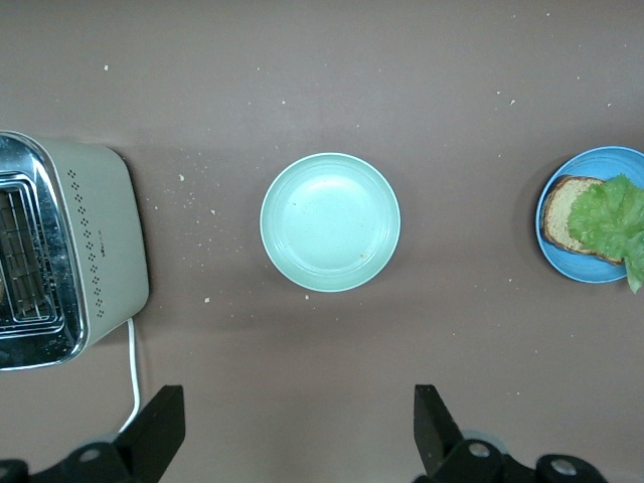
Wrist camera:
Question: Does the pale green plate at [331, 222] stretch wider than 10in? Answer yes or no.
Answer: No

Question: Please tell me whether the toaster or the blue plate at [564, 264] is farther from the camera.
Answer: blue plate

